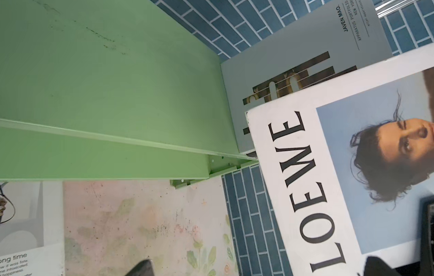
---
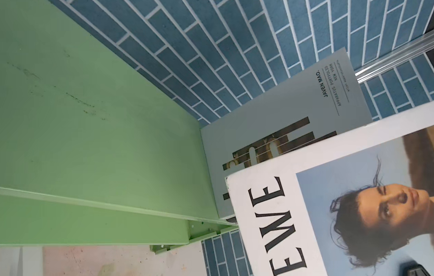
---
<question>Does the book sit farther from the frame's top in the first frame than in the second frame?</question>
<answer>no</answer>
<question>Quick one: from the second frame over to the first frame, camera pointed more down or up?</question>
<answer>down</answer>
